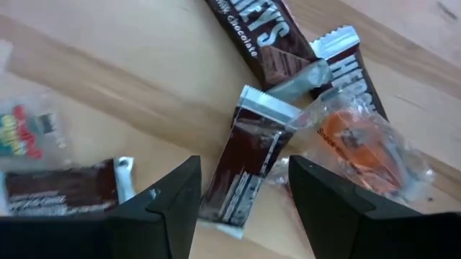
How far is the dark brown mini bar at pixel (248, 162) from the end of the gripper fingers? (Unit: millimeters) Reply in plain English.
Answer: From the fingertips, the distance to the dark brown mini bar at pixel (248, 162) comes to 3mm.
